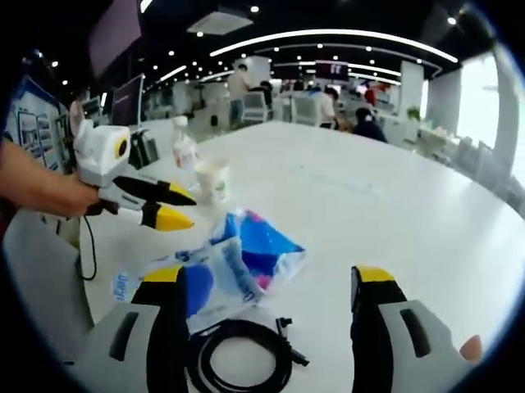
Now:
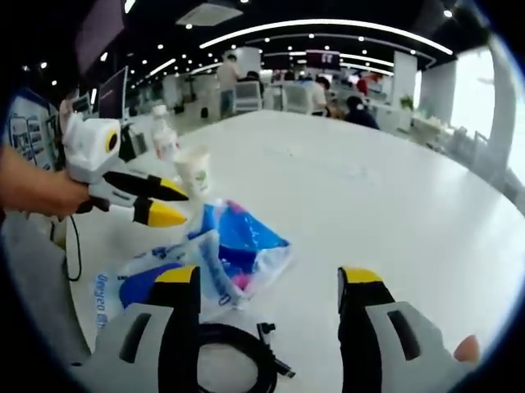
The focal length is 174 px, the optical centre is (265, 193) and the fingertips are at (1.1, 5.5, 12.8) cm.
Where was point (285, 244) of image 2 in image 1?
[300, 249]
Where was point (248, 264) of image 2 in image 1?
[269, 266]
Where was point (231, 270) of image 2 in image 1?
[252, 272]
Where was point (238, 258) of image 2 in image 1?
[258, 261]
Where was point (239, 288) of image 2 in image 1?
[261, 288]
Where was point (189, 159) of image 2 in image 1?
[210, 170]
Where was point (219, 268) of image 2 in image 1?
[244, 270]
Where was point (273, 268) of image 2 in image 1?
[290, 271]
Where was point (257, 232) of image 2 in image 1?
[273, 239]
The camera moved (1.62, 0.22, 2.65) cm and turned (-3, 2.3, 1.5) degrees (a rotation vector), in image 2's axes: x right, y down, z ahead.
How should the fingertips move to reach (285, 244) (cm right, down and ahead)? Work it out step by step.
In image 1: (300, 249)
Lens distortion: small
Corrected for the turn = (300, 249) rotated by (3, -2.3, -1.5) degrees = (294, 238)
Disparity in x = 294 - 285 = 9 px, too small to triangulate
Estimated depth ≈ 21.0 cm
Right of the camera ≈ 2.5 cm
Down from the camera ≈ 6.4 cm
Offset = (right, down, depth) - fingertips = (2.5, 6.4, 21.0) - (1.1, 5.5, 12.8) = (1.4, 0.9, 8.2) cm
Is that point where the fingertips would close? no
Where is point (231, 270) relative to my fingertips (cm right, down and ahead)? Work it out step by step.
In image 1: (252, 272)
Lens distortion: too large to triangulate
Estimated depth ≈ 16.4 cm
Right of the camera ≈ -3.5 cm
Down from the camera ≈ 8.0 cm
Offset = (right, down, depth) - fingertips = (-3.5, 8.0, 16.4) - (1.1, 5.5, 12.8) = (-4.6, 2.5, 3.6) cm
Is that point where the fingertips would close? no
